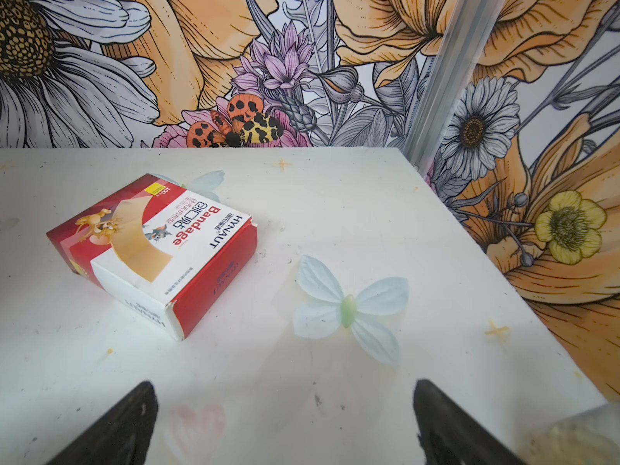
Which is farther out, the point at (145, 401) or the point at (247, 204)? the point at (247, 204)
9 centimetres — is the point at (495, 433) closer than that to the camera? Write 1 for yes and 0 for no. 0
Estimate how far from the lens the point at (184, 362) is. Measure in cm. around 17.6 centimetres
For this image, determine the depth of the point at (37, 396). Measure in cm. around 14.9 centimetres
Find the depth of the point at (403, 35). Measure in cm. around 38.3 centimetres
Find the depth of the point at (128, 216). Measure in cm. around 21.1 centimetres
Not the pixel distance, the real one: how far is the point at (37, 396) from the point at (145, 401)? Measure in cm. around 15.4 centimetres
